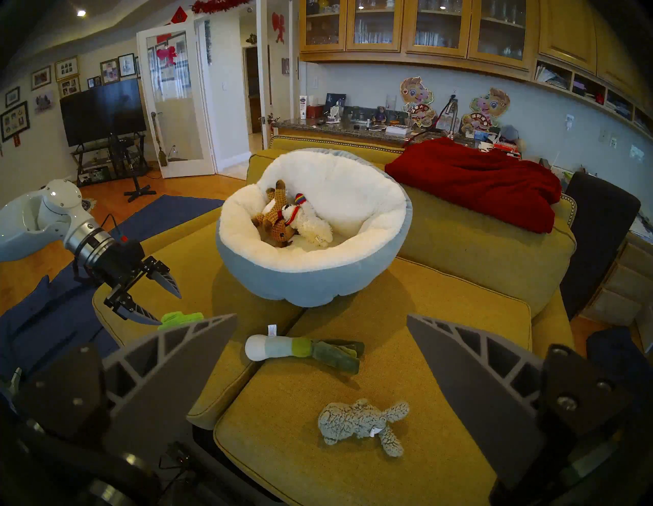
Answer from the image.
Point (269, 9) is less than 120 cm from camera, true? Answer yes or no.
No.
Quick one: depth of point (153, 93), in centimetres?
About 287.7 cm.
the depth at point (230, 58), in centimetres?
About 310.5 cm.
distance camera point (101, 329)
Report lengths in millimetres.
About 1245 mm.
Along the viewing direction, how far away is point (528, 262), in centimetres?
About 65.8 cm.
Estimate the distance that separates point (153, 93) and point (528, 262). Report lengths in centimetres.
About 422.2 cm.
